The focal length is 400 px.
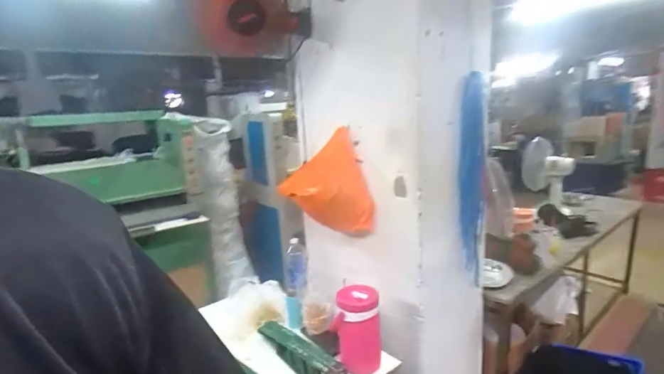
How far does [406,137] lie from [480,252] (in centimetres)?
56.3

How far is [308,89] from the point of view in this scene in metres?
1.805

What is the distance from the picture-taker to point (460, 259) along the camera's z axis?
1.566m

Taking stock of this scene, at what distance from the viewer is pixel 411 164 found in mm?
1457

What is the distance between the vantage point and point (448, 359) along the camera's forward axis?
1724 millimetres

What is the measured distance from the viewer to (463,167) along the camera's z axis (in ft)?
4.585

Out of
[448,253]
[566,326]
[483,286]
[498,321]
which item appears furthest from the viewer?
[566,326]

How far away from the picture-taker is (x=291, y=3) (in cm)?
159.1

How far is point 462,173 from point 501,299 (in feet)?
2.303

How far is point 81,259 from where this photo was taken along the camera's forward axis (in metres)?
0.178

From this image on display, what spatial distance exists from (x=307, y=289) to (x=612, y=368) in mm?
1463

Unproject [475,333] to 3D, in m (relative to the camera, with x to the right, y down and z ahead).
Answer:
(0.634, 0.650, 1.749)

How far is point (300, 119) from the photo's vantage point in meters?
1.892

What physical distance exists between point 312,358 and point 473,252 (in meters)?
0.749

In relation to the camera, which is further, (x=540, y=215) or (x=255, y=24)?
(x=540, y=215)

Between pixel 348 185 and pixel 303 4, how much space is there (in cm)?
74.8

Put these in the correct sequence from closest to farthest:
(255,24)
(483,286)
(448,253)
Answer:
1. (255,24)
2. (448,253)
3. (483,286)

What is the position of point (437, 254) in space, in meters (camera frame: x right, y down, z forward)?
(0.414, 0.263, 1.548)

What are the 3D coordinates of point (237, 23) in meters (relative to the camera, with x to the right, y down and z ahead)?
(-0.292, -0.504, 1.216)

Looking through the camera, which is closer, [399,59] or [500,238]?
[399,59]

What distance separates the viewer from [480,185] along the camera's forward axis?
4.737 feet

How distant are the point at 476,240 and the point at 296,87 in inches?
42.70

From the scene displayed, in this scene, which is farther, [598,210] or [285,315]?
[598,210]
